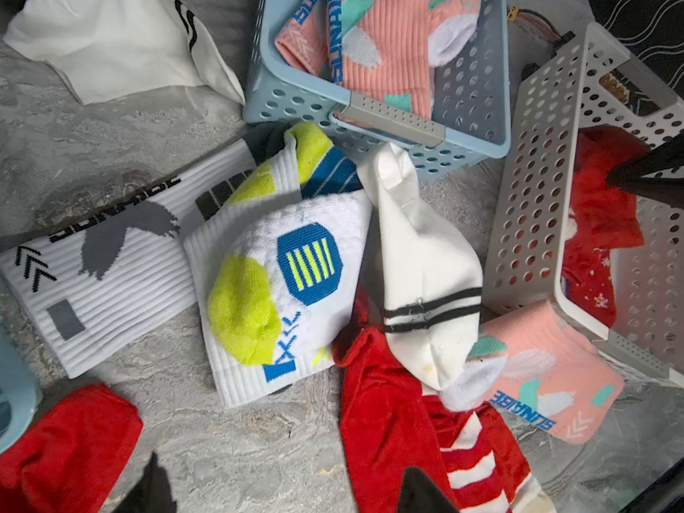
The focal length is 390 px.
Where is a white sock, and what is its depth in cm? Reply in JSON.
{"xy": [119, 36], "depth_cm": 28.4}
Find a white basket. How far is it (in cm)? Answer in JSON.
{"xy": [644, 330], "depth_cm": 41.0}
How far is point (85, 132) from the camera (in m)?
0.274
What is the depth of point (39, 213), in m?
0.255
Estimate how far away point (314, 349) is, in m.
0.263
